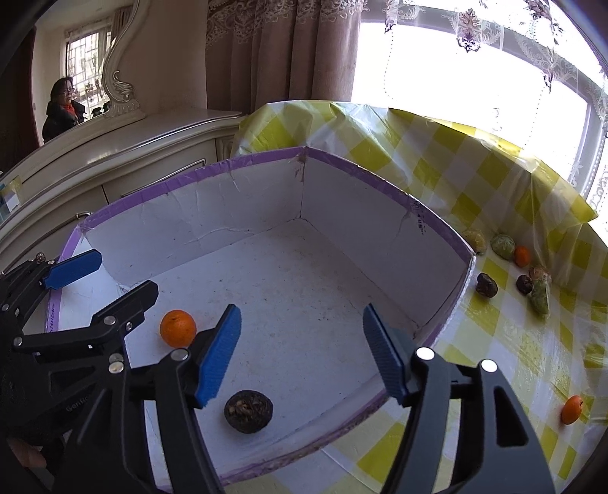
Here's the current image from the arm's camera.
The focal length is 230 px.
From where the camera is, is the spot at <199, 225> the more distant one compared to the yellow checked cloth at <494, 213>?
No.
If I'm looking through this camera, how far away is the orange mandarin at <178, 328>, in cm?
19.0 cm.
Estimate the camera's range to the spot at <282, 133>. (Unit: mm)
289 mm.
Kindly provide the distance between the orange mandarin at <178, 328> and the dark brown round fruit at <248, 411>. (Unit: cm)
10.1 cm.
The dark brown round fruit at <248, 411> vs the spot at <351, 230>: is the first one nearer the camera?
Yes.
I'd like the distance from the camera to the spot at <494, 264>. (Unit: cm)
32.0 cm.
